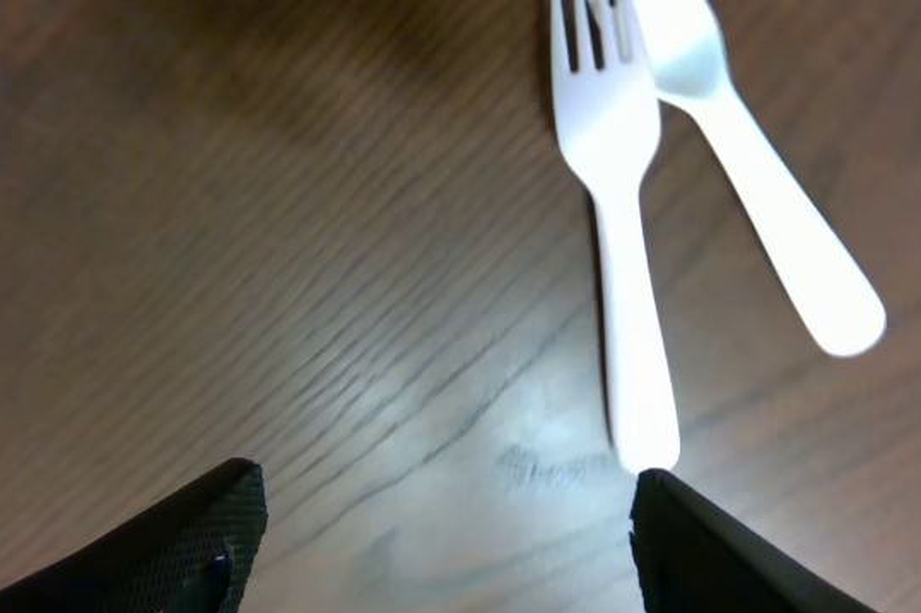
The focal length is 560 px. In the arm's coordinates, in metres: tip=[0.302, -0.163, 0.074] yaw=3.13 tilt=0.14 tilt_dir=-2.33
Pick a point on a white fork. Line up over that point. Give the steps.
White fork: at (604, 96)
Going straight down, the gripper lands at: (419, 327)
Offset right in the image ≈ 0.050 m
Offset up in the image ≈ 0.070 m
Image right, in the arm's axes = (cos(yaw), sin(yaw)) = (cos(3.13), sin(3.13)) = (-1.000, 0.012)
Image up, in the arm's axes = (-sin(yaw), cos(yaw)) = (-0.012, -1.000)
Move = offset right * image right + offset up * image up = 0.050 * (-1.000, 0.012) + 0.070 * (-0.012, -1.000) = (-0.051, -0.069) m
Target = tip + move = (0.302, -0.163) + (-0.051, -0.069) = (0.251, -0.232) m
Length of the move = sqrt((-0.051)^2 + (-0.069)^2) = 0.086 m
Already lined up (within 0.02 m)? 0.086 >= 0.02, so no
